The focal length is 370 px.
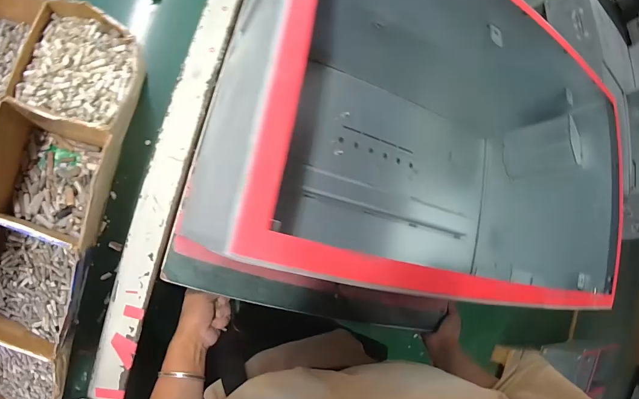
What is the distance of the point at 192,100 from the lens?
454mm

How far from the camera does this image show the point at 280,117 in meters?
0.19

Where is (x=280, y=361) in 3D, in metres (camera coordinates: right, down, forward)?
(-0.037, 0.190, 0.407)

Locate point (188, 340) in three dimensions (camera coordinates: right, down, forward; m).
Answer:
(-0.157, 0.183, 0.429)

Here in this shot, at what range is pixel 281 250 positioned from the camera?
18.7 cm

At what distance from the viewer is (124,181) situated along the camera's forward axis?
42.7 cm

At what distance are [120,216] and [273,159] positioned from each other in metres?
0.33

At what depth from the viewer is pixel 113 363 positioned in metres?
0.40

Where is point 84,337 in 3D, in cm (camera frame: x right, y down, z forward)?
(-28.9, 19.0, 38.9)

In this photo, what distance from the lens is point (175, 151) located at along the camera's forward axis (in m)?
0.44

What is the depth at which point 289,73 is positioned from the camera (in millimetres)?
194

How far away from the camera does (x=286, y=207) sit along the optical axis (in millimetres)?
517

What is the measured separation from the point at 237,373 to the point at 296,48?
0.39 metres

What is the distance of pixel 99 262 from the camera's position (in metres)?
0.41
